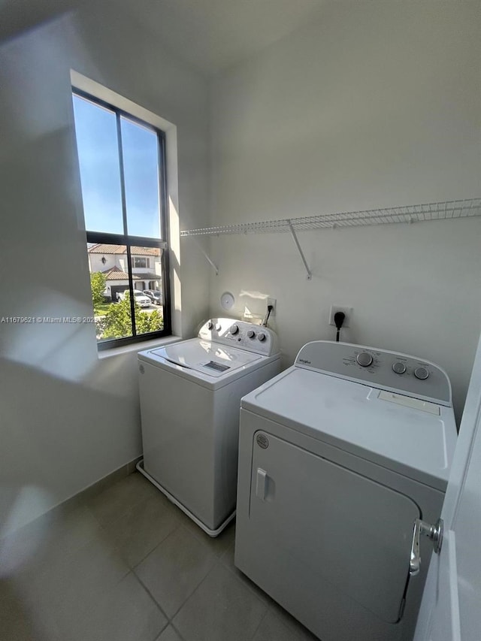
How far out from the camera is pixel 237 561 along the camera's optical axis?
122cm

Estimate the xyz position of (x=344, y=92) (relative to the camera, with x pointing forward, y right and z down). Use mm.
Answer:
(1380, 564, -1234)

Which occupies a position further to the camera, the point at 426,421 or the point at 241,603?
the point at 241,603

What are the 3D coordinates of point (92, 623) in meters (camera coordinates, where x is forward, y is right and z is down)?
(1.07, -0.62, 1.27)

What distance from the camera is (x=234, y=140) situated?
1.85 meters

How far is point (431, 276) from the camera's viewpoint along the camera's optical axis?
1253 mm

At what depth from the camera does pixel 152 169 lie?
1.84 meters

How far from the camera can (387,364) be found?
1233mm

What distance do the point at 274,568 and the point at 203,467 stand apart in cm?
52

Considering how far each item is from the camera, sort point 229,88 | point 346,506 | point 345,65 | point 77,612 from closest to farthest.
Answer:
1. point 346,506
2. point 77,612
3. point 345,65
4. point 229,88

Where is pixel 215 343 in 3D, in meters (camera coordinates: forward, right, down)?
(1.90, -0.19, 0.17)

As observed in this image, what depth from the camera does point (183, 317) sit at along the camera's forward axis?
2.02 meters

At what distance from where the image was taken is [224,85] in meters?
1.84

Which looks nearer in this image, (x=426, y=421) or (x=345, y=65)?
(x=426, y=421)

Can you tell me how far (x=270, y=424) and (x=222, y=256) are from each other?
4.68ft

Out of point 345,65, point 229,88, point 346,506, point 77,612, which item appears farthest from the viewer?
point 229,88

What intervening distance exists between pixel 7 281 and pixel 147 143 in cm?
130

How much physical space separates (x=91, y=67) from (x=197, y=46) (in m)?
0.72

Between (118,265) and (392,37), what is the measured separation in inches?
74.9

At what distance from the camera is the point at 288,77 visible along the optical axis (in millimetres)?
1543

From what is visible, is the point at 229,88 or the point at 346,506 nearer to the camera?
the point at 346,506

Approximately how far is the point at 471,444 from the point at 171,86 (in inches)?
92.0

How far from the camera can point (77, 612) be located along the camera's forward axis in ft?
3.61
